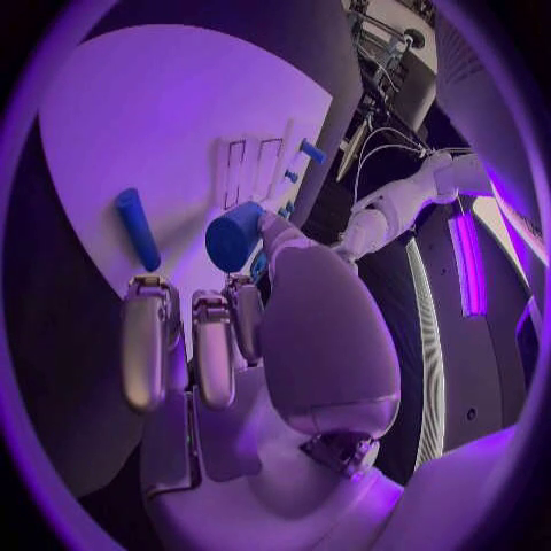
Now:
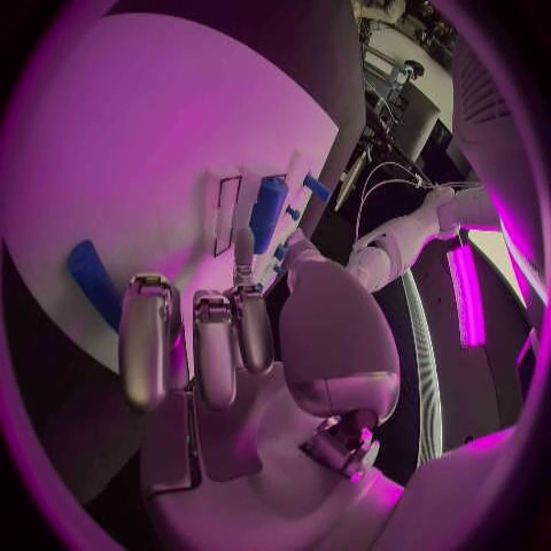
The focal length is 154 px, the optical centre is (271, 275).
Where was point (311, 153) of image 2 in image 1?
[306, 121]
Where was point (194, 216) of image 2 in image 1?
[208, 175]
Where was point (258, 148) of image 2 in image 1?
[258, 119]
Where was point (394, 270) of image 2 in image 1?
[391, 232]
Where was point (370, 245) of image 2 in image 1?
[367, 207]
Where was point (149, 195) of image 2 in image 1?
[175, 157]
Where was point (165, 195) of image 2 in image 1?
[187, 157]
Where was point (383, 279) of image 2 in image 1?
[381, 240]
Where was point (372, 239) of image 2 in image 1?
[369, 201]
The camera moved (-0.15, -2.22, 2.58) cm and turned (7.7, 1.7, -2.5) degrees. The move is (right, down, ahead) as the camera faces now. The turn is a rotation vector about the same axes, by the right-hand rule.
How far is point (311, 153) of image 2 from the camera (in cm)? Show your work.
In image 1: (306, 121)
Lens distortion: too large to triangulate
Depth by eye ≈ 19.5 cm
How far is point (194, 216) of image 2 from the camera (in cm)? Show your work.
In image 1: (208, 175)
Lens distortion: too large to triangulate
Depth by eye ≈ 9.7 cm
